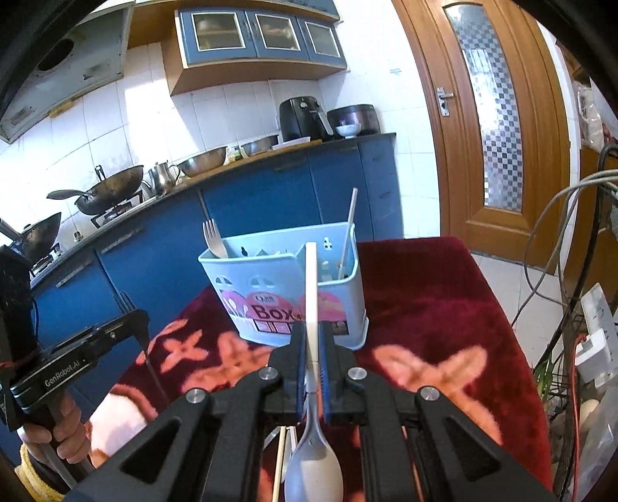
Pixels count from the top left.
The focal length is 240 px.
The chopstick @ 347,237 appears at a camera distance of 10.0 inches.
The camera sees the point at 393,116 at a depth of 48.4 inches.
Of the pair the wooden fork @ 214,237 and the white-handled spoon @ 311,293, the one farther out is the wooden fork.
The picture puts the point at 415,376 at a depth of 8.4 inches.
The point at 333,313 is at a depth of 10.0 inches.
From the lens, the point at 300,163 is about 35.3 inches away.
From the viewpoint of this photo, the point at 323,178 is 39.6 inches away.
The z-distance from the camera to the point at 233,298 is 11.3 inches.
